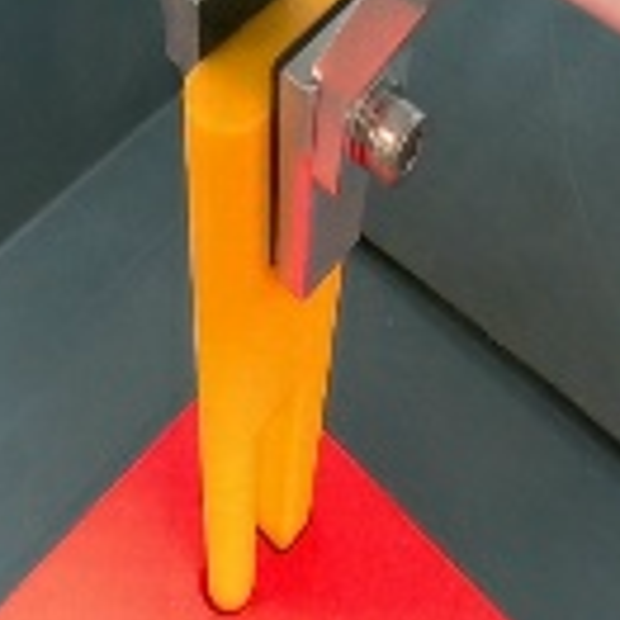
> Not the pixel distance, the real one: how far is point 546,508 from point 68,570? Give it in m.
About 0.197 meters.
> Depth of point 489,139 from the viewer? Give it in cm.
About 35.2 centimeters.
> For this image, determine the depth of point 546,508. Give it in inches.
About 12.5 inches.
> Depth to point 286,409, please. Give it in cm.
About 19.9 centimeters.
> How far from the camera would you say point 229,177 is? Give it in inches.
About 5.1 inches.
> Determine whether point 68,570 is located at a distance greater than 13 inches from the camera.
No.
